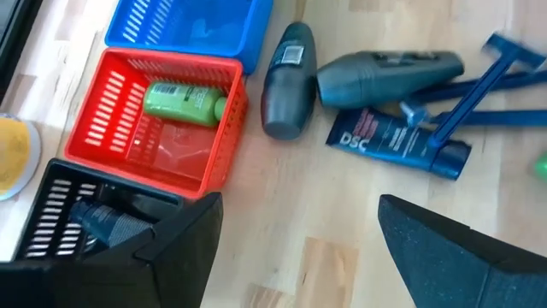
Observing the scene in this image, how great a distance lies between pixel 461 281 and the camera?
0.07 metres

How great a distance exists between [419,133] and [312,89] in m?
0.09

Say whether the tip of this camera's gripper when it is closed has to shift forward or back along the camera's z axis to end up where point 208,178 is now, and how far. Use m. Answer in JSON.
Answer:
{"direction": "forward", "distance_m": 0.094}

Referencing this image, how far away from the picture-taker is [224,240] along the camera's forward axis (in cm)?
25.1

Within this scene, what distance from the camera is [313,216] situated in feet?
0.77

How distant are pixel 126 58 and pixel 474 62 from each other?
1.029 feet

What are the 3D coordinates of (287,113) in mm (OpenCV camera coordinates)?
(9, -34, 217)

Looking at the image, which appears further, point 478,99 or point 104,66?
point 104,66

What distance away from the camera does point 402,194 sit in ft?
0.72

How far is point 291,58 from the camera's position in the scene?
0.23 metres

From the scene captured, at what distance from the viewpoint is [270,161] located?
256 millimetres

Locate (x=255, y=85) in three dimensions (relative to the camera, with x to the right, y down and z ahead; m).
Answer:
(-0.021, -0.072, 0.278)

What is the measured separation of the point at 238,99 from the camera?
0.24m

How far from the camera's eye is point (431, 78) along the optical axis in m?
0.20

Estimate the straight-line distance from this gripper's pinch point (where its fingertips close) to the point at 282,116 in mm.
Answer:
119

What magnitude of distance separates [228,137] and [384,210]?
6.24 inches

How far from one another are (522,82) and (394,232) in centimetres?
20.0

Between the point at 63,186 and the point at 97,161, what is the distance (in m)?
0.05

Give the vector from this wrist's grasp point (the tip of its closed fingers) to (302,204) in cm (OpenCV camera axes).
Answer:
(1.3, 2.2, 13.0)

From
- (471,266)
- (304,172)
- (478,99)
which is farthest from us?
(304,172)

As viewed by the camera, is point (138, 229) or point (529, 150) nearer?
point (529, 150)

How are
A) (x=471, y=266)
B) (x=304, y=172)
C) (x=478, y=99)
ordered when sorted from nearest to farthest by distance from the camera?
1. (x=471, y=266)
2. (x=478, y=99)
3. (x=304, y=172)

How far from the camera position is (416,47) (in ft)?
0.79

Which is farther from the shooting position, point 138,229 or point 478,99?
point 138,229

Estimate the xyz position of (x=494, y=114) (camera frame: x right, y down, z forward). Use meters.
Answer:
(0.163, -0.032, 0.204)

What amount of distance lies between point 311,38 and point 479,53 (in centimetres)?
14.0

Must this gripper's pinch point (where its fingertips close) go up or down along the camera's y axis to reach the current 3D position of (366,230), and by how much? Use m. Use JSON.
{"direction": "down", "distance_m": 0.040}
